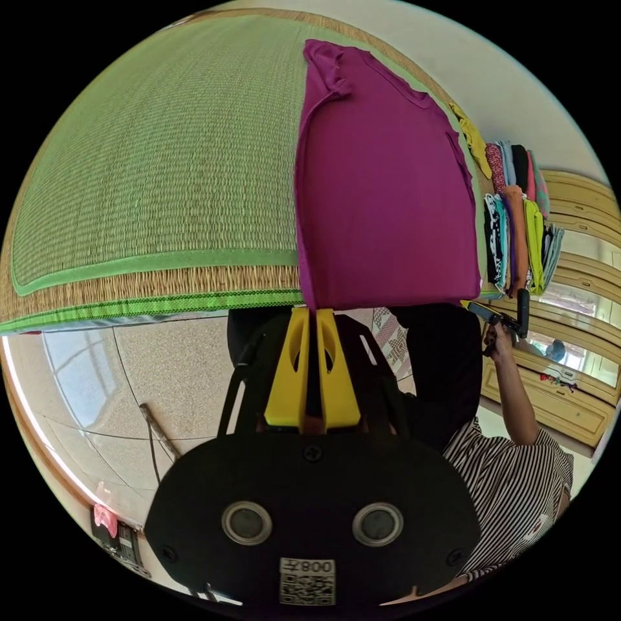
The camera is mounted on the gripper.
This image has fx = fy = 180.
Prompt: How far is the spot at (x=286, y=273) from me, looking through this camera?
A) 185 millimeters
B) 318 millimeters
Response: A

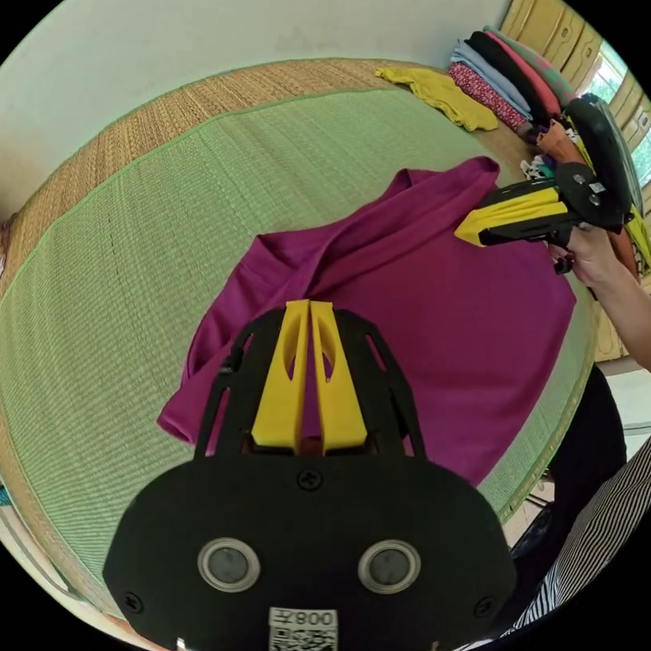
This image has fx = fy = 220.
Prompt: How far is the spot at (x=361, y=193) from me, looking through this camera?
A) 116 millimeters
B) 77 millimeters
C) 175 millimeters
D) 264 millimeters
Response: D

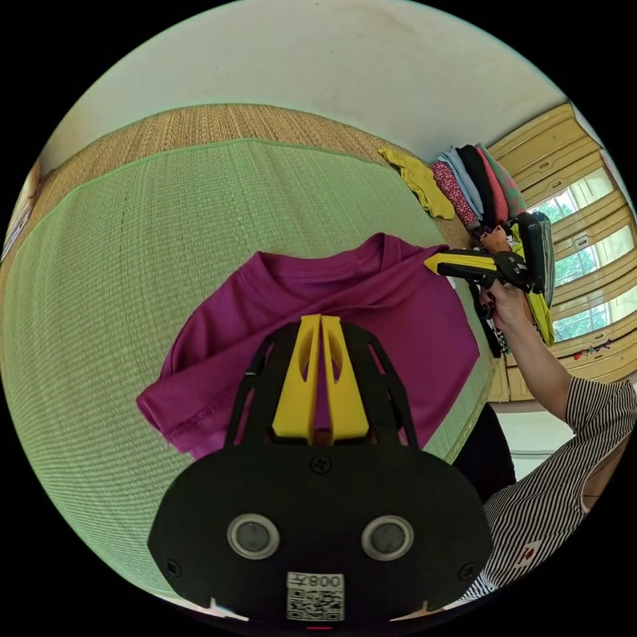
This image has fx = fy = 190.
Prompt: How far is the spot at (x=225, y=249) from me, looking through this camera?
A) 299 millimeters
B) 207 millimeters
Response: B

